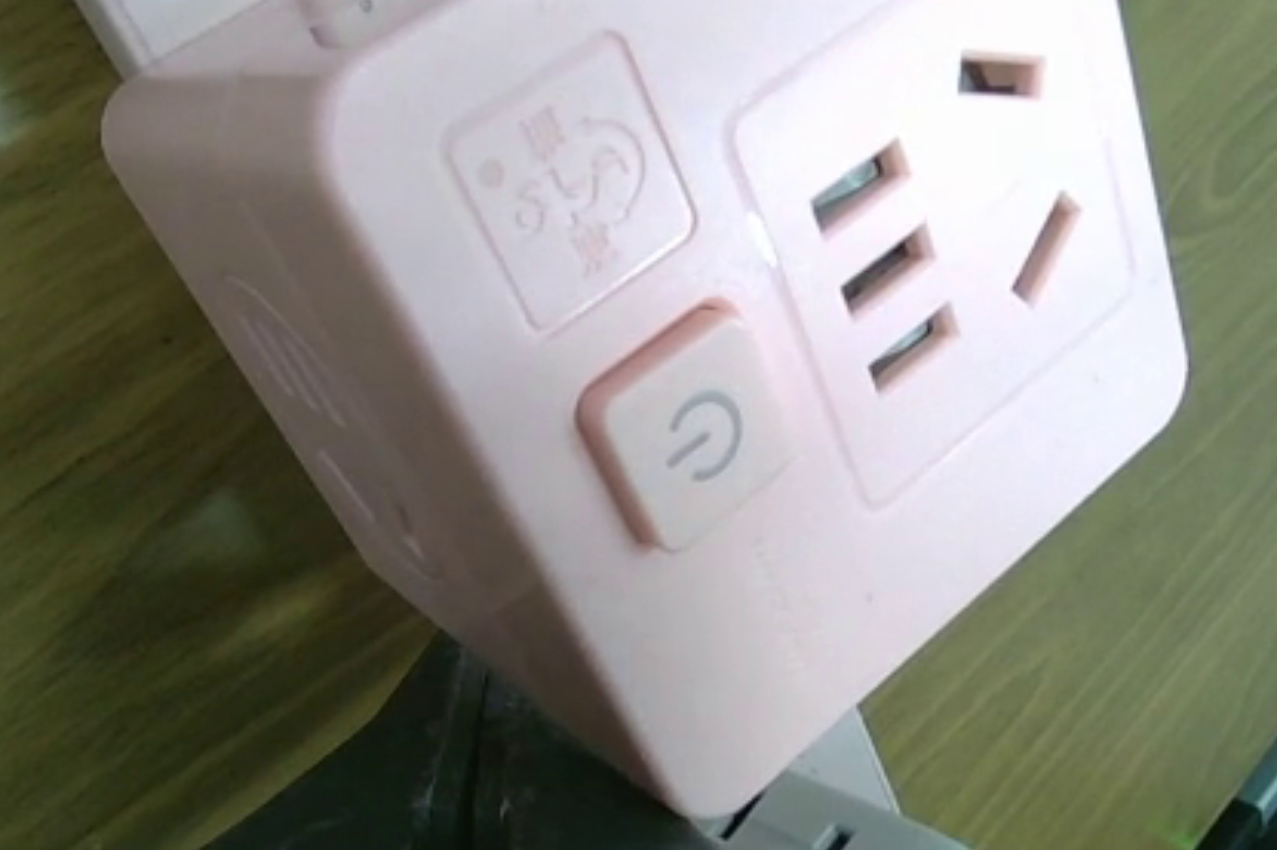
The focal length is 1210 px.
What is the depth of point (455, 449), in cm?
7.7
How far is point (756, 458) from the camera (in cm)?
8.4
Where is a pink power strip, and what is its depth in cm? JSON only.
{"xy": [670, 234], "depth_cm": 7.7}
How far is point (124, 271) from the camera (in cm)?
13.9
